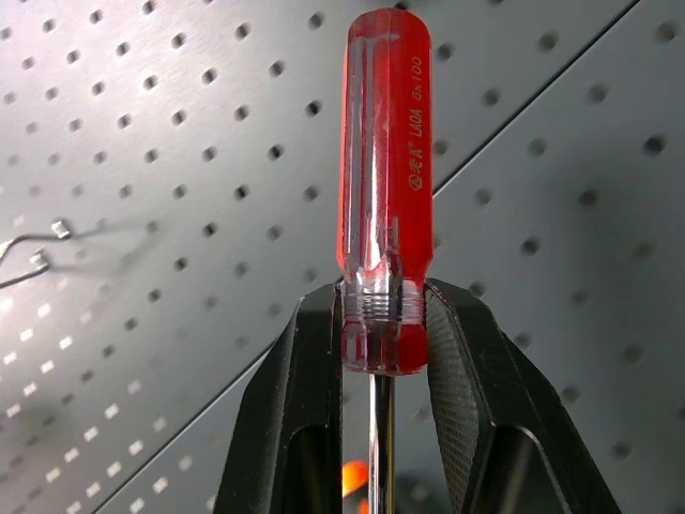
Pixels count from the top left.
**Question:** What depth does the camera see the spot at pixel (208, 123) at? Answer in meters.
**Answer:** 0.210

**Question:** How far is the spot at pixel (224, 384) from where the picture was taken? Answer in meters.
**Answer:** 0.226

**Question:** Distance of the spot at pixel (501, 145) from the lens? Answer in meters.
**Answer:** 0.165

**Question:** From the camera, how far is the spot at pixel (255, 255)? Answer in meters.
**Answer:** 0.210

